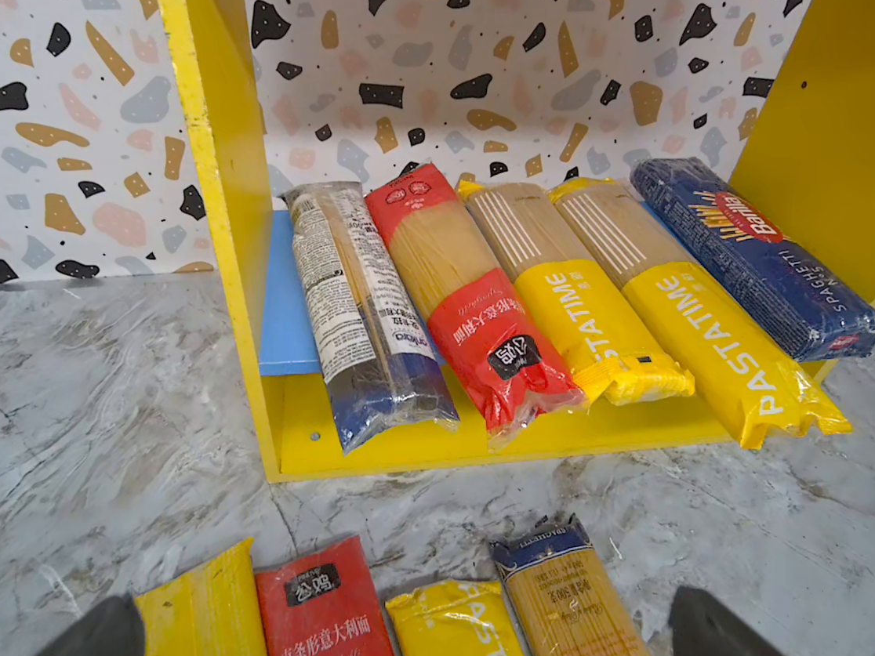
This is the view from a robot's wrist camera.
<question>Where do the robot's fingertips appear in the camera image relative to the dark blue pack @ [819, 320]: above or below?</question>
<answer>In the camera image, the robot's fingertips are below the dark blue pack @ [819, 320].</answer>
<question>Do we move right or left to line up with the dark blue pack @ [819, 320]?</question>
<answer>For the dark blue pack @ [819, 320], it's right.</answer>
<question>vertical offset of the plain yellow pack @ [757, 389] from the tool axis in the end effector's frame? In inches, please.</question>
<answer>Shift 3.9 in down.</answer>
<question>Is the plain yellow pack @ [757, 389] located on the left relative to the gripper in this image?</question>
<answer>No</answer>
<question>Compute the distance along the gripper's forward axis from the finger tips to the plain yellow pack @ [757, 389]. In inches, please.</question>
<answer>Roughly 8.9 in ahead of the tips.</answer>
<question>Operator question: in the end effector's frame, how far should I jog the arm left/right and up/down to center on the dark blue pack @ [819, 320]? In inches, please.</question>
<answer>It's 12.0 in right and 3.1 in down in the gripper's frame.</answer>
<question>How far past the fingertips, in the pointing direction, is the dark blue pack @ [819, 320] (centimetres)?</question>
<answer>Still 28.2 cm.</answer>
